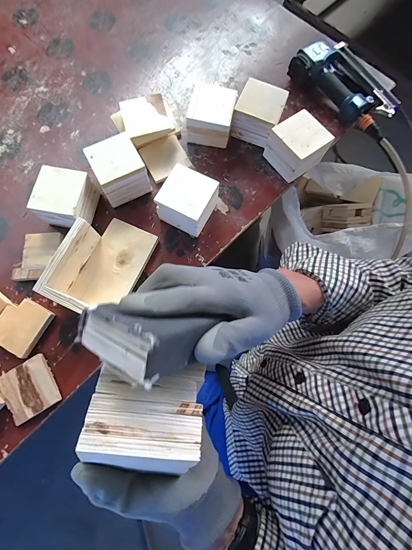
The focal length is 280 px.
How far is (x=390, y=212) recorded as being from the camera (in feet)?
2.618

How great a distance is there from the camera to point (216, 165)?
2.010ft

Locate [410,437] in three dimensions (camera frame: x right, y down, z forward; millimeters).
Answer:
(129, 103, 175)

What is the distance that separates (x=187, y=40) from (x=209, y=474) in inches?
34.13

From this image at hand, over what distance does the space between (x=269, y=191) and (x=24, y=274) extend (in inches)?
20.39

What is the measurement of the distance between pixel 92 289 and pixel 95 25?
65.9 cm

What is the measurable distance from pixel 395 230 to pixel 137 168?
609 millimetres

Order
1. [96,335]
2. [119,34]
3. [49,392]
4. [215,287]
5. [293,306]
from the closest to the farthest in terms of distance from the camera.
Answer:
[96,335], [215,287], [293,306], [49,392], [119,34]

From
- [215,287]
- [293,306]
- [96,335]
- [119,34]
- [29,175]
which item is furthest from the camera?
[119,34]

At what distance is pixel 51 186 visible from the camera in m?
0.504

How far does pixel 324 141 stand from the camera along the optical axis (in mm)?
541

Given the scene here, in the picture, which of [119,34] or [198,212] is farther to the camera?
[119,34]

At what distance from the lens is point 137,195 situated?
0.570 m

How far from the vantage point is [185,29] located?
67.7cm

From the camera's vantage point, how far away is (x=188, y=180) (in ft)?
1.683

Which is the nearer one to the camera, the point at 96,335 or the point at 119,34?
the point at 96,335

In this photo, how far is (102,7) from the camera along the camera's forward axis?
26.88 inches

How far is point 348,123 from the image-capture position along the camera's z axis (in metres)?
0.632

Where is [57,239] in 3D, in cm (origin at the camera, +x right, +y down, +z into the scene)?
(-29.2, -6.9, 54.2)

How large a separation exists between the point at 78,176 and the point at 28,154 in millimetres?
199

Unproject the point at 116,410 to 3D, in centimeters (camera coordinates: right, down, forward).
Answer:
(-7.0, 10.6, 21.6)

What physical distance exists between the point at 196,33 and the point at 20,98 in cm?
44.6

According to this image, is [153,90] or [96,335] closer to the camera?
[96,335]
